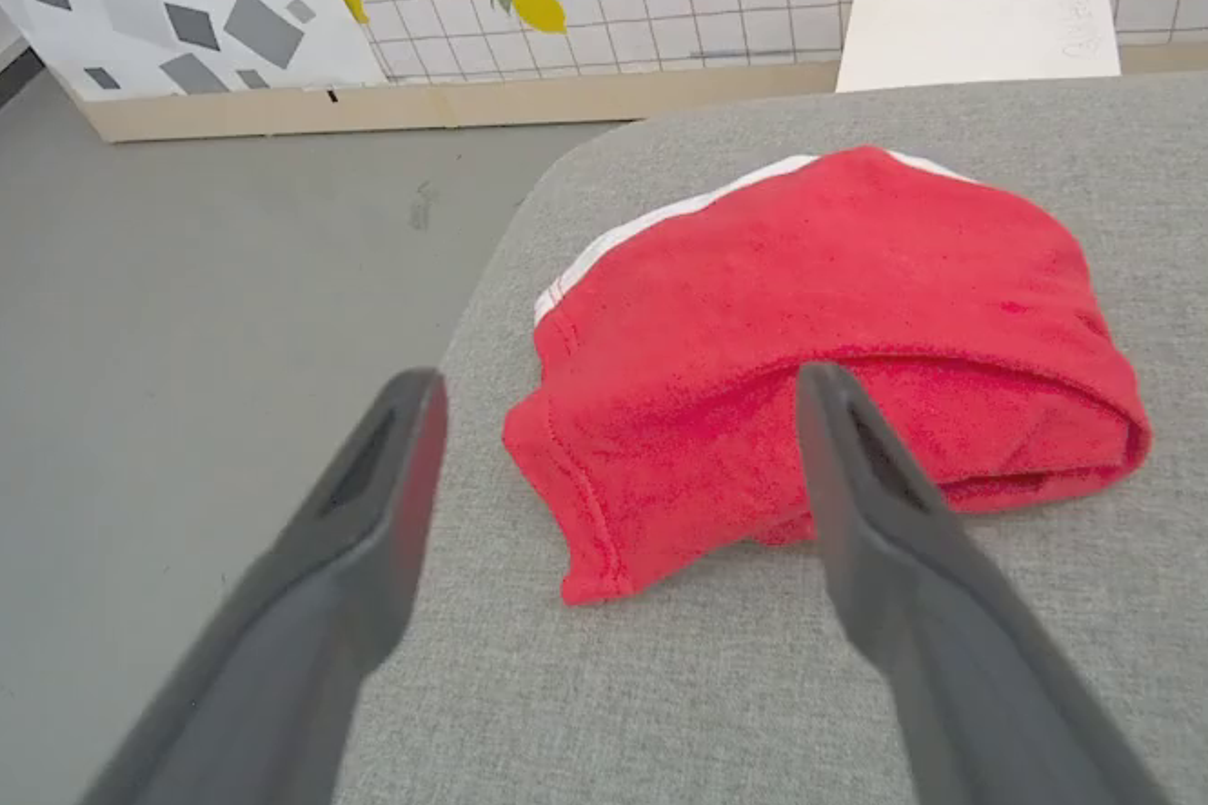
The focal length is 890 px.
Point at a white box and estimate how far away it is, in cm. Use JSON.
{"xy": [978, 31], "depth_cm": 76.4}
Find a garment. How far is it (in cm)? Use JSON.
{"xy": [827, 327], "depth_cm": 23.4}
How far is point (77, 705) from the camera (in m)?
0.743
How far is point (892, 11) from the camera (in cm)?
82.0
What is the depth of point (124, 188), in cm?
129.9
